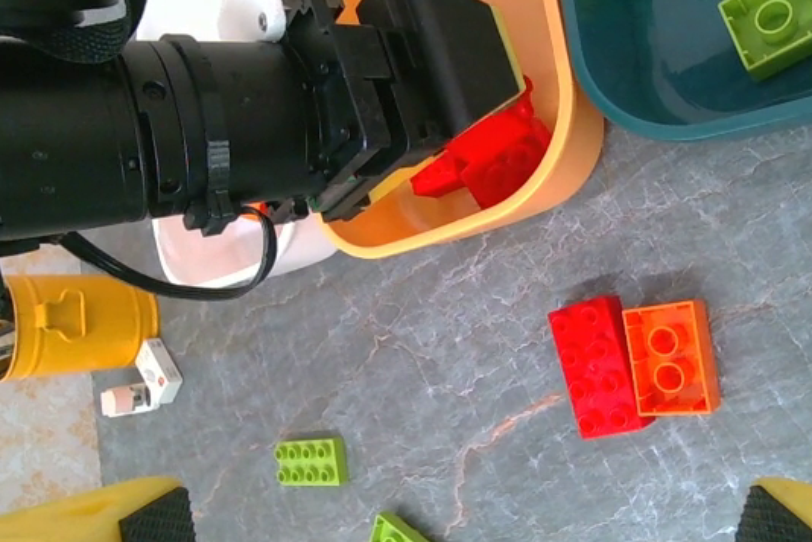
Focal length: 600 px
Q1. Determine whether the gripper lies to the right or left of the orange brick at (671, 343) in image coordinates.
a. right
b. left
A1. b

Q2. Would a 2.6 inches advance along the gripper axis move the fingertips beyond the level of the orange brick at (671, 343)?
a. No
b. Yes
A2. a

